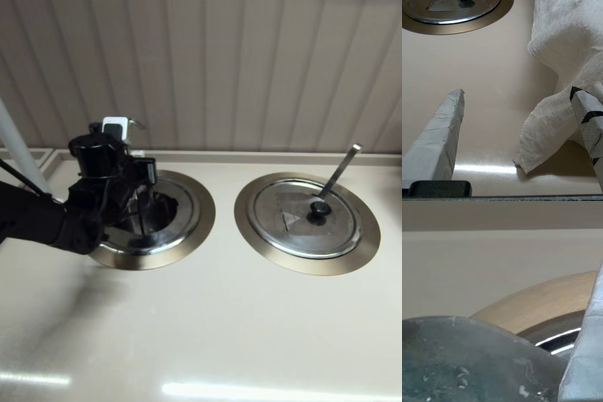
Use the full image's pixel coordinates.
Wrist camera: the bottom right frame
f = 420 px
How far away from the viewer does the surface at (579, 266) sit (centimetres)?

Approximately 26.9 centimetres.

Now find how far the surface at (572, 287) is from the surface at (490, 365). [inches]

Looks like 3.8 inches.

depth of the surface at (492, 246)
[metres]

Approximately 0.295 metres.

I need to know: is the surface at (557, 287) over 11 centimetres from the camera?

Yes

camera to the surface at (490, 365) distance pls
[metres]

Its depth is about 0.173 metres.

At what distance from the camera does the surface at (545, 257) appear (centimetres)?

Somewhere near 28.0 centimetres.

